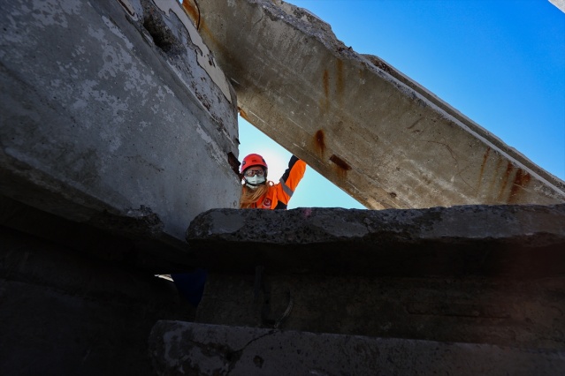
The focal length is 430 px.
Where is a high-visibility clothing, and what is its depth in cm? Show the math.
Position in the image: (282, 187)
Edge pixels: (263, 208), (303, 161)
Size in pixels = √((303 − 263)² + (208 − 161)²) = 62 px
Real size ≈ 53.7 cm
Distance = focal length × real size / size in pixels = 430 × 53.7 / 62 = 372.4 cm
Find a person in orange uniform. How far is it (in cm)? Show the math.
Position in the image: (266, 187)
Edge pixels: (241, 191), (303, 175)
Size in pixels = √((303 − 241)² + (191 − 175)²) = 64 px
Real size ≈ 54.3 cm
Distance = focal length × real size / size in pixels = 430 × 54.3 / 64 = 364.8 cm
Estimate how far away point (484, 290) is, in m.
1.377
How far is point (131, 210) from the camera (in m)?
1.466
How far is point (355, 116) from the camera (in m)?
2.425
